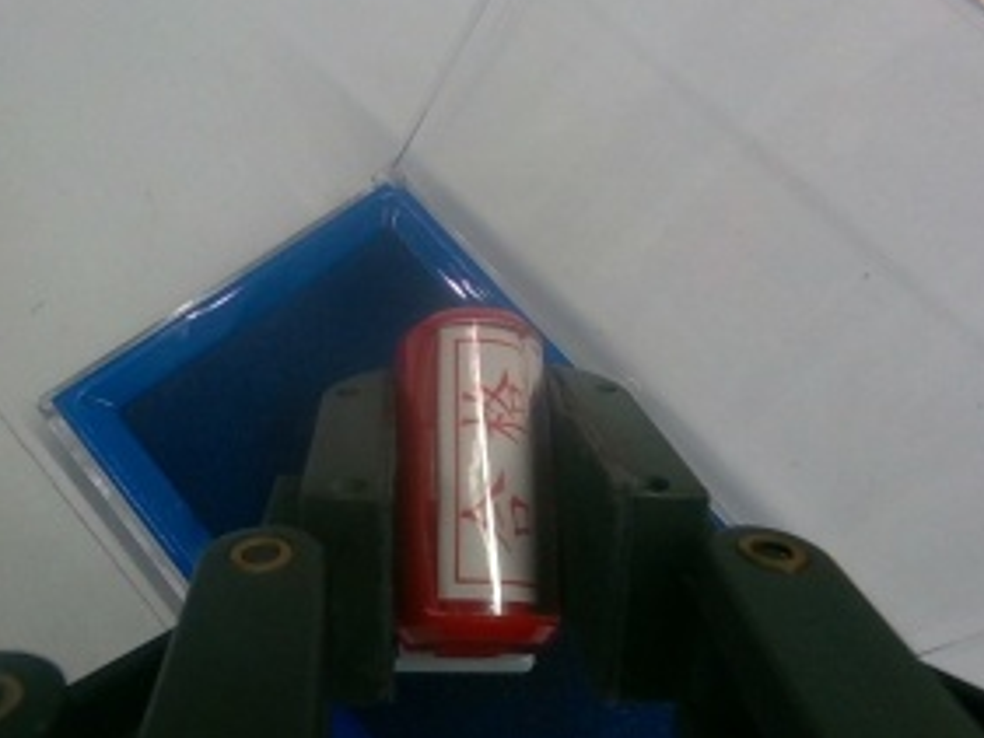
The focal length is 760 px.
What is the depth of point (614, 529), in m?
0.07
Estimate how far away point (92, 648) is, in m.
0.14
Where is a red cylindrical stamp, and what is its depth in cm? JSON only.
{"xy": [470, 515], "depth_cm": 8.8}
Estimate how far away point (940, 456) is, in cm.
17.6
